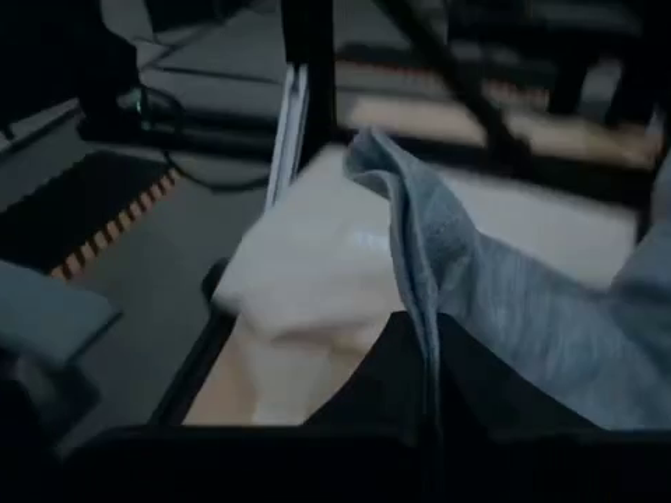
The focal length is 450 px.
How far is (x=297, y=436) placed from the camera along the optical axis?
3.5 cm

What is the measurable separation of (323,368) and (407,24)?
10.85 inches

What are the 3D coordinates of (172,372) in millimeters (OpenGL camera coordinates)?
(-108, -81, -315)

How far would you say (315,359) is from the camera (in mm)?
268

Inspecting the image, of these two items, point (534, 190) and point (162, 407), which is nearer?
point (162, 407)

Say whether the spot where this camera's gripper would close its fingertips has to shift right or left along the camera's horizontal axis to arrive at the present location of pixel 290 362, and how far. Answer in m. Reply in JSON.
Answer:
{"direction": "left", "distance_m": 0.047}

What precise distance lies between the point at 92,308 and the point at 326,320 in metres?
0.189

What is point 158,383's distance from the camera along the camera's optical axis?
1.013ft

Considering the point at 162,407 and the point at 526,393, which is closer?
the point at 526,393

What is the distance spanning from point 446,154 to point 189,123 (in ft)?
1.055

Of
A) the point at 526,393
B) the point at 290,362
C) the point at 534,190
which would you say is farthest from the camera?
the point at 534,190

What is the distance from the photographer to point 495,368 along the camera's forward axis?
73mm

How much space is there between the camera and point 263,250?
0.347m

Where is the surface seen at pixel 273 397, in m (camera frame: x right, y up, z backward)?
(-0.036, -0.087, -0.275)

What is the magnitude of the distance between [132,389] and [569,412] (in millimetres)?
304

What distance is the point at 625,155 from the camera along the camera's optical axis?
1.469 feet

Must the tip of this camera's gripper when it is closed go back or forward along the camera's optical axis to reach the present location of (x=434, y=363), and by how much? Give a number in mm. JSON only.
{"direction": "back", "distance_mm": 26}

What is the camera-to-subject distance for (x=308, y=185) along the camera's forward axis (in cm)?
41.0

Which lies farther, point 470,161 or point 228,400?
point 470,161

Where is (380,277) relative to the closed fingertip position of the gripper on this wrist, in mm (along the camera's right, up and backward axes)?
(12, 0, -218)

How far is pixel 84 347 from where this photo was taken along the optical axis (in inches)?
13.21

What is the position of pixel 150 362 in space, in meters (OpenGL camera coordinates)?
(-0.126, -0.076, -0.322)

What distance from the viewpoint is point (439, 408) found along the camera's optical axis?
80 millimetres

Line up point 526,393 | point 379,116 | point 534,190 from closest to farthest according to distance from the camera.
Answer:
point 526,393, point 534,190, point 379,116

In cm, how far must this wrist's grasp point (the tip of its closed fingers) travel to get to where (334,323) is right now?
20.1

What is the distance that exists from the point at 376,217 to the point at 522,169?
15.7 centimetres

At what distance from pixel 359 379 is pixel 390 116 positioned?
51.5 centimetres
